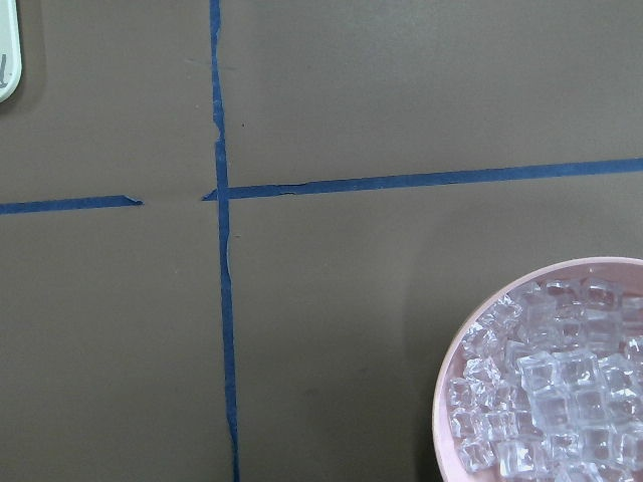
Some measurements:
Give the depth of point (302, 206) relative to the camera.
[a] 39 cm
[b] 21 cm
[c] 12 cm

a

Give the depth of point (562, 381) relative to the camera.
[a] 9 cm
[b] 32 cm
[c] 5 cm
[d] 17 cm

b

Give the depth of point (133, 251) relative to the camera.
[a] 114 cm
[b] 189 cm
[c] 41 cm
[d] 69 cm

c

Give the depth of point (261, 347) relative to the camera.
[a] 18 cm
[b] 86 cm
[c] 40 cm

c

